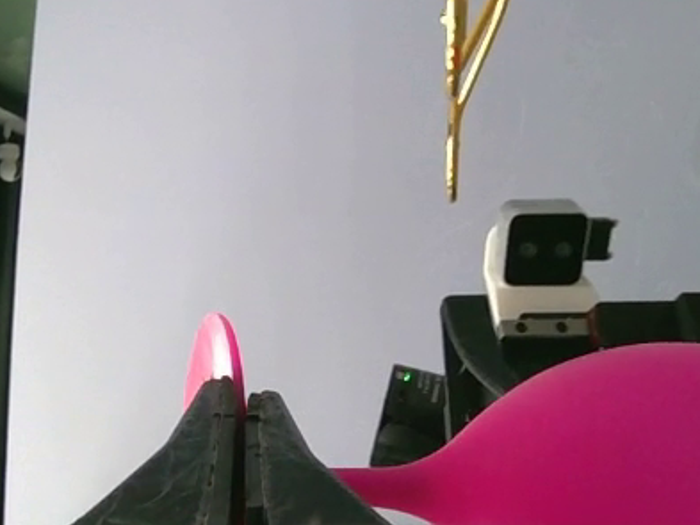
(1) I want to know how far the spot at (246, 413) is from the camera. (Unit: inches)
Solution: 4.7
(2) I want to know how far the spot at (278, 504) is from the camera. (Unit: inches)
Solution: 3.2
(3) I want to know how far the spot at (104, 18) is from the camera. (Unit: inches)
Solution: 39.0
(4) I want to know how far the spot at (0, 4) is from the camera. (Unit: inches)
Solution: 89.8
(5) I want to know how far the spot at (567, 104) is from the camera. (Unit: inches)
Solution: 34.4
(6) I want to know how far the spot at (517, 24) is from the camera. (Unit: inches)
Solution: 35.1
